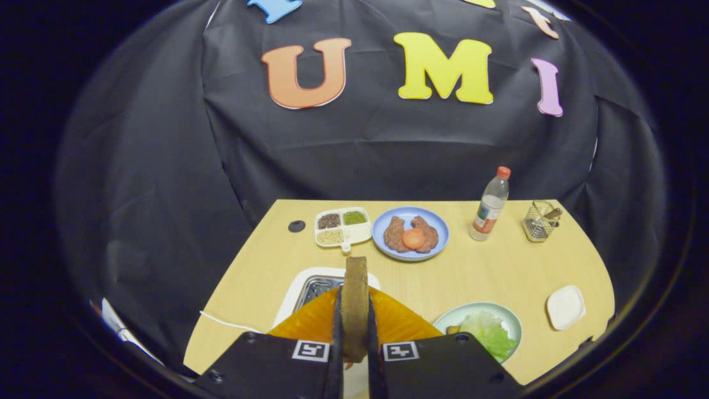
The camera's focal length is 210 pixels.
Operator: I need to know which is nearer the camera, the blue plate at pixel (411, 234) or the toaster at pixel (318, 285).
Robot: The toaster.
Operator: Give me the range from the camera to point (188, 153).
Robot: 53.1 centimetres.
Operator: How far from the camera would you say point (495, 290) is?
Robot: 34.5 centimetres.
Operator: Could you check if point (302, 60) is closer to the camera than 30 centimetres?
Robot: No.
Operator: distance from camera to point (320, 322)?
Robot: 8.9 centimetres.
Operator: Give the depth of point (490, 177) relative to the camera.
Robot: 71.9 centimetres.
